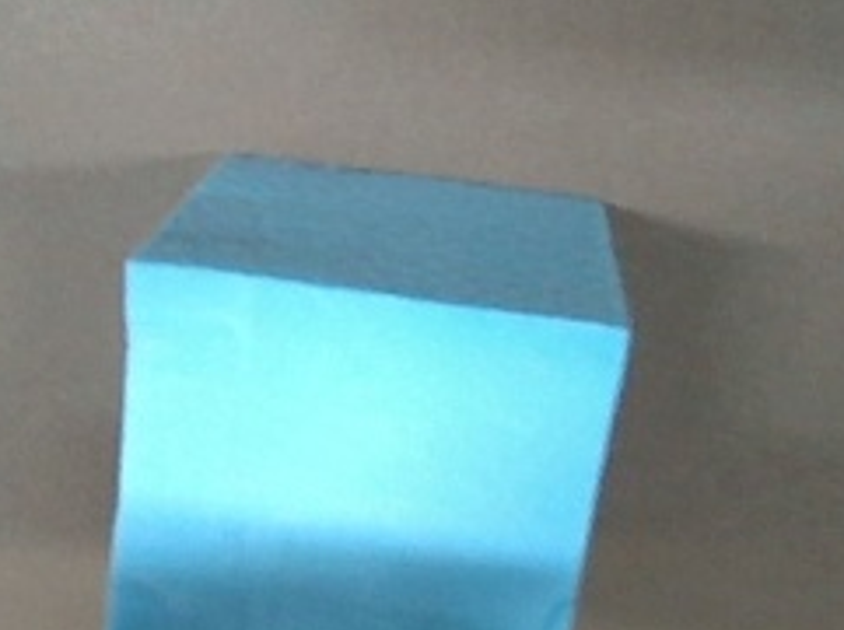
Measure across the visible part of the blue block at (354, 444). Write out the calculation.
Real size ≈ 5.4 cm
Endpoints: (125, 406), (595, 485)
Size in the image = √((595 - 125)² + (485 - 406)²) = 477 px
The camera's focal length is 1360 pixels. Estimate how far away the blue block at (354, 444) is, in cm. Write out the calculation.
Depth = focal length × real size / size in the image = 1360 × 5.4 / 477 = 15.4 cm
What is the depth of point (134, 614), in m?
0.164
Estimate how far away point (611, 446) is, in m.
0.216
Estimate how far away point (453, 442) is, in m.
0.153
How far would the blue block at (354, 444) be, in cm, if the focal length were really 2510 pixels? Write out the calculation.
Depth = focal length × real size / size in the image = 2510 × 5.4 / 477 = 28.4 cm
